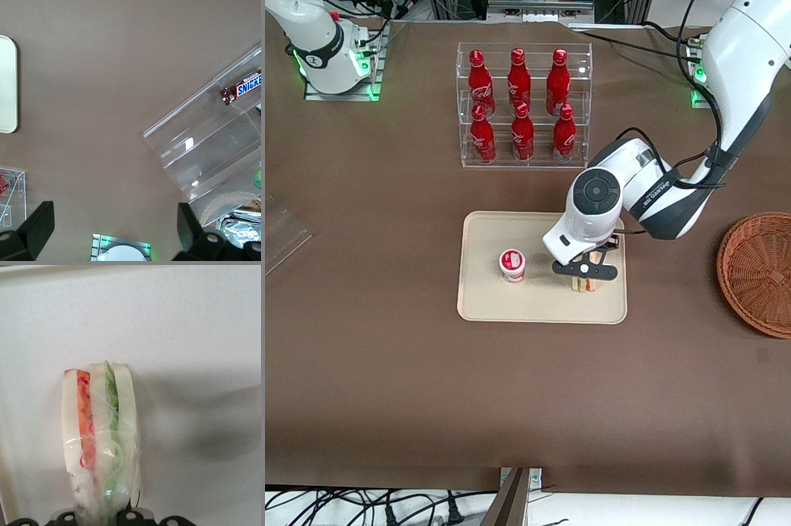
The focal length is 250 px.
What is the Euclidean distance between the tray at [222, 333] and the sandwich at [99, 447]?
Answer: About 13 cm, straight-line.
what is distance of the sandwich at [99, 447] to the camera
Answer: 13 cm.
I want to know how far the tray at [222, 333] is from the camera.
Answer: Estimated at 19 cm.
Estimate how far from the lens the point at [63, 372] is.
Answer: 19 cm, roughly.
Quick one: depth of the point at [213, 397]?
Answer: Maybe 20 cm.
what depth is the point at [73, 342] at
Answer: Approximately 19 cm.
